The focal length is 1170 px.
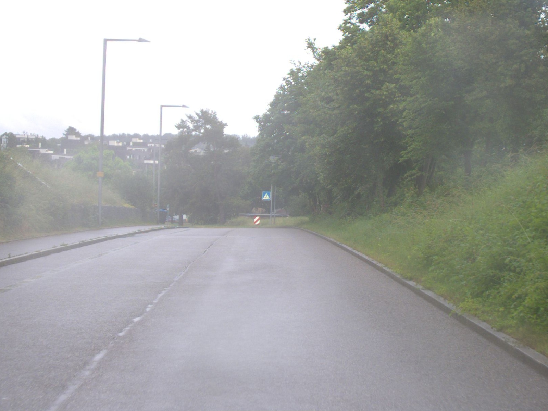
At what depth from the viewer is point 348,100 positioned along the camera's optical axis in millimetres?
49608

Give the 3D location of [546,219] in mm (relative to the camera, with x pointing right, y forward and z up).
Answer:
(3338, 14373, -169)

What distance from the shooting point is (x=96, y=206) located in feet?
159

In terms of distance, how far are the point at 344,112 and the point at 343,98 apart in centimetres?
1083

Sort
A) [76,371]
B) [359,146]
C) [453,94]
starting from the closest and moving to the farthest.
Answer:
[76,371] → [453,94] → [359,146]

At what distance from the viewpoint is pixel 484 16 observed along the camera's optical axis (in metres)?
33.0

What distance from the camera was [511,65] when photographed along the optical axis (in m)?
31.0

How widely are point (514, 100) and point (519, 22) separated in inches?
103

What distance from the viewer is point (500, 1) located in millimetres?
35164

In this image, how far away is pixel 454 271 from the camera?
17.3m

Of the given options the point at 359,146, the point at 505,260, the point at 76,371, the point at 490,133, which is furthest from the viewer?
the point at 359,146

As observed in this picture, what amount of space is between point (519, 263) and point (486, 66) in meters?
19.8

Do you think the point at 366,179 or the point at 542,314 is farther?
the point at 366,179

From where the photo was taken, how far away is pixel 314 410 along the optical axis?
8.06m

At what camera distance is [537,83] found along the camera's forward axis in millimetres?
30350

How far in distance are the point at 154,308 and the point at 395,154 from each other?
134ft

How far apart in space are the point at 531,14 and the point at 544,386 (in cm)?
2353

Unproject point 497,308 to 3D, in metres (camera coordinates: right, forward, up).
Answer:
(2.55, 13.44, -1.17)

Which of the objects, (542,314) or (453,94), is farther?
(453,94)

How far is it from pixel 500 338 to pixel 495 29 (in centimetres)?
2018

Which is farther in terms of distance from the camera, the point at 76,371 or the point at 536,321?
the point at 536,321

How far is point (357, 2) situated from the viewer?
211 feet

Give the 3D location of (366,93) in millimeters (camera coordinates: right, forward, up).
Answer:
(3717, 47137, 4462)
